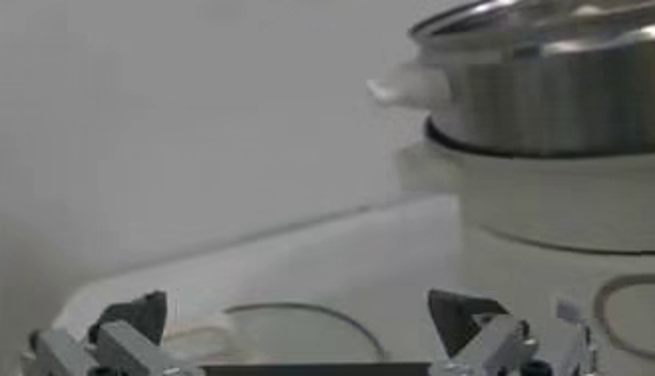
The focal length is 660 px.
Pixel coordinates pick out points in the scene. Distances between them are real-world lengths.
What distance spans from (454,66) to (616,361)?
0.189 m

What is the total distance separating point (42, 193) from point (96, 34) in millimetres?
204

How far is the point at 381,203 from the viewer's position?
78.8 cm

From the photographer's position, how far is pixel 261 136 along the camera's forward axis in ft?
2.476

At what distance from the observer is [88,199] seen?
30.03 inches

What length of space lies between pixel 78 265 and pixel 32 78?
23.3cm

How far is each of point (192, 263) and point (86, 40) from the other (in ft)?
0.923

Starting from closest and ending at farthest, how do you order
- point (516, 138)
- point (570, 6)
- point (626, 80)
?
point (626, 80) → point (516, 138) → point (570, 6)

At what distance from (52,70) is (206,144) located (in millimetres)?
195

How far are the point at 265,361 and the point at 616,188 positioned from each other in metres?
0.292

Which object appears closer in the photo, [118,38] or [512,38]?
[512,38]

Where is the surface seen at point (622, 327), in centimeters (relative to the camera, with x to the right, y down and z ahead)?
(15.9, 7.5, 37.6)

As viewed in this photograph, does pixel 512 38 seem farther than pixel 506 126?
No

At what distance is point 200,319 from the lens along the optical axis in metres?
0.596

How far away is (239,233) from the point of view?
786 millimetres

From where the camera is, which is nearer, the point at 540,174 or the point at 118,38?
the point at 540,174

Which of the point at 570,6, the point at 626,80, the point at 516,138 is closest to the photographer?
the point at 626,80

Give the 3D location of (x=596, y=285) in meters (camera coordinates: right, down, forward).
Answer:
(0.146, 0.053, 0.378)

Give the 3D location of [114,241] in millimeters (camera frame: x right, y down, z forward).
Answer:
(-260, 65, 779)

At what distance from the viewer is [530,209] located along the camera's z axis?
0.392m

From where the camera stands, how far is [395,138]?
766 millimetres

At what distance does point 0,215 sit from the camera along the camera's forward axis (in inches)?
29.99

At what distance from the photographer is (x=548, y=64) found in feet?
1.127
